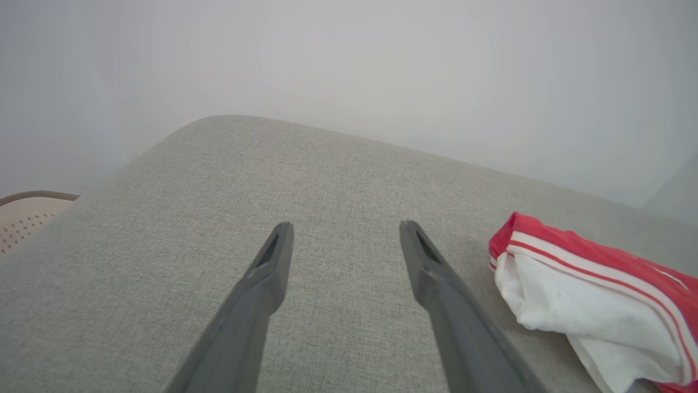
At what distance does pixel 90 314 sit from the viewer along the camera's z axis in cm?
16.5

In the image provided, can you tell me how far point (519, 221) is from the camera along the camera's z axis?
7.81 inches

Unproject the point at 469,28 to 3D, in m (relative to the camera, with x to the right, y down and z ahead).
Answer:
(0.214, -0.285, 0.470)

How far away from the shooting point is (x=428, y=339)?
0.606 feet

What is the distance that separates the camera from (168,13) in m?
0.507

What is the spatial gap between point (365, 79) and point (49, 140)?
0.673 meters

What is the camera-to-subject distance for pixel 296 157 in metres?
0.342

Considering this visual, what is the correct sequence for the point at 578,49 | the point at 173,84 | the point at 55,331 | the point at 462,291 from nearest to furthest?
the point at 462,291
the point at 55,331
the point at 578,49
the point at 173,84

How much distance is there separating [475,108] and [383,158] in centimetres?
29.9

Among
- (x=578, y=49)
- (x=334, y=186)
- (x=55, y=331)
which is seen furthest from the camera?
(x=578, y=49)

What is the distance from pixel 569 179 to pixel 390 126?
44.4cm

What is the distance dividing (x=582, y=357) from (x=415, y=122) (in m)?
0.480

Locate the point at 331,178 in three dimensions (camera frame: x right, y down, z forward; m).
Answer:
(-0.020, -0.013, 0.313)

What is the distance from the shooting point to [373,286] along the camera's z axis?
0.207 m

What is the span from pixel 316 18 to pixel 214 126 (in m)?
0.274

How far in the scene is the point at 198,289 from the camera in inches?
7.39

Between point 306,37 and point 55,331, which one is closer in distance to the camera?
point 55,331

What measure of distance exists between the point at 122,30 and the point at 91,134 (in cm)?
26.3

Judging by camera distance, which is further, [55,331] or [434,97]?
[434,97]

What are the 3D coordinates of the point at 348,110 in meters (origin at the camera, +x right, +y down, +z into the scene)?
(-0.002, -0.170, 0.582)

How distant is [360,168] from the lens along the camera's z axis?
0.343 meters

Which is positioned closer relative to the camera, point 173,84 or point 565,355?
point 565,355

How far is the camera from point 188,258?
8.07 inches
